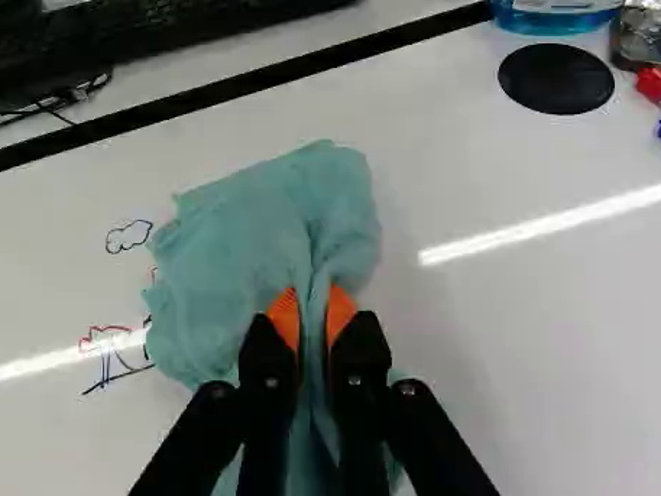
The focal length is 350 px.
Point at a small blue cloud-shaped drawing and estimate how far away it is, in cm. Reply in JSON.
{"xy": [130, 236], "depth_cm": 28.3}
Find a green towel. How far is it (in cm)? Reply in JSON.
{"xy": [288, 221], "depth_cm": 21.8}
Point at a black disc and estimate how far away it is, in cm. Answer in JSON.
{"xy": [554, 78], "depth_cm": 29.4}
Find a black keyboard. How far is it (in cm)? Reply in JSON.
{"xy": [73, 42], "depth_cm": 36.0}
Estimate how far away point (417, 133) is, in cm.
29.0
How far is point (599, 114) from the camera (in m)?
0.27
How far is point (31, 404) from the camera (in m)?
0.23
